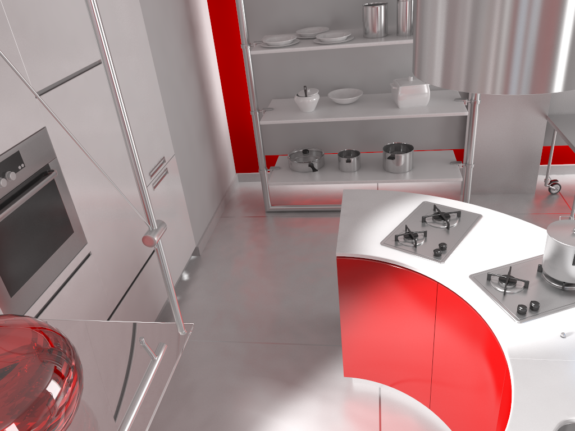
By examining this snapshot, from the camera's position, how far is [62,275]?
2218 millimetres

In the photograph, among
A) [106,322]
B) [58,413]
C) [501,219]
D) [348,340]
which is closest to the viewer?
[58,413]

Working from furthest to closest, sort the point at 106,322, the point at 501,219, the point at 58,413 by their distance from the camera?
the point at 501,219
the point at 106,322
the point at 58,413

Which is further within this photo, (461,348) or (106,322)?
(461,348)

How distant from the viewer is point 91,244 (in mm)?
2442

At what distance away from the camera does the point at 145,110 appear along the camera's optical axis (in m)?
3.03

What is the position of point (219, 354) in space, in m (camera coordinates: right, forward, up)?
(-0.40, 2.95, -0.83)

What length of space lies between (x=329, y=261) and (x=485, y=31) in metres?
2.41

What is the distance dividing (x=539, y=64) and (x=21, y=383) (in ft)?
4.78

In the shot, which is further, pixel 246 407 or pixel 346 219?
pixel 246 407

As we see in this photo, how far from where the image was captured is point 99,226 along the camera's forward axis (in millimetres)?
2517

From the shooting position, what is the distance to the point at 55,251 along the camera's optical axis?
2172 mm

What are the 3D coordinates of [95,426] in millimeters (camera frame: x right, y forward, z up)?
(-240, 620, -263)

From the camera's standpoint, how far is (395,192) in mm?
2625

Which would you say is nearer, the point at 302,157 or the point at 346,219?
the point at 346,219

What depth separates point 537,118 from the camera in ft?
12.7

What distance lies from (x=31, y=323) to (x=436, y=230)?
1932 mm

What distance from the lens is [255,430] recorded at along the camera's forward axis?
8.14ft

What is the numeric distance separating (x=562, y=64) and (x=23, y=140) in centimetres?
193

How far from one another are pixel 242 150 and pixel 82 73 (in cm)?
248

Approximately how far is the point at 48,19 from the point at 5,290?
45.6 inches

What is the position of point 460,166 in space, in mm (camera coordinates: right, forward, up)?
(1355, 3895, 380)

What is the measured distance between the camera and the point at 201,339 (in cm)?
308
